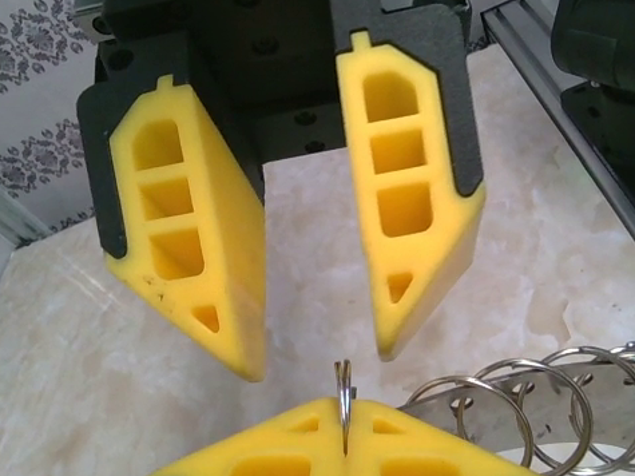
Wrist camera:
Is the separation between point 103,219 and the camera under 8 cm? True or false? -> False
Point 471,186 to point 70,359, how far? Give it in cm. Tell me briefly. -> From point 471,186 to point 70,359 it is 54.3 cm.
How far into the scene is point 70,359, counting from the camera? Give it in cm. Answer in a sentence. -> The distance from the camera to point 70,359 comes out to 54.6 cm.
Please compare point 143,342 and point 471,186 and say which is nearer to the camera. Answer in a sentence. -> Comparing point 143,342 and point 471,186, the smaller distance from the camera belongs to point 471,186.
